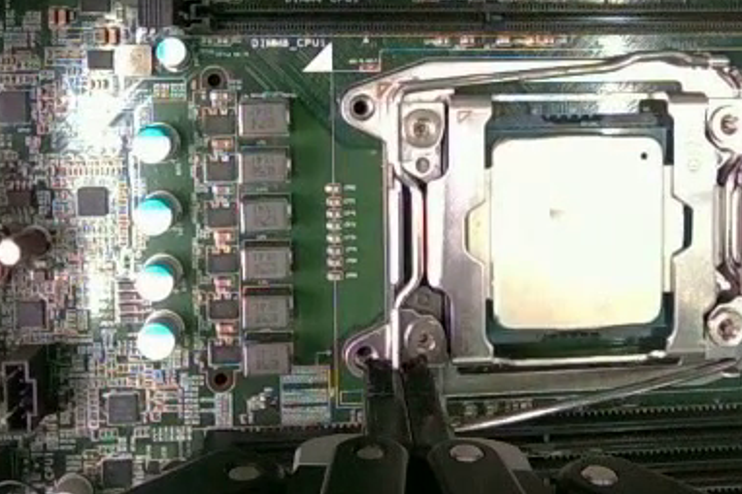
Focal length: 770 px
Input: Does the cpu measure wider than 19mm across? Write 1 for yes and 0 for no.
Output: 1
Input: Estimate the real-world distance between the capacitors @ x=154, y=216 and the metal-framed socket @ x=424, y=240.
Output: Approximately 59mm.
